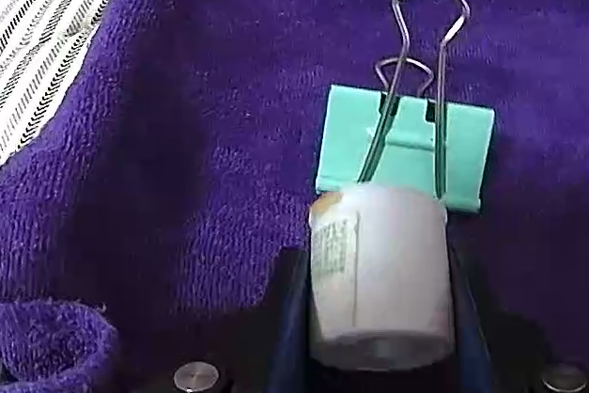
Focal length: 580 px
Reading the photo row by row from the top, which of the green binder clip seen at x=421, y=142 or the white roll seen at x=379, y=252 would you reach first? the green binder clip
Bucketing x into two bins where bin 0 is the right half, which does the green binder clip seen at x=421, y=142 fall in, column 0 or column 1? column 0
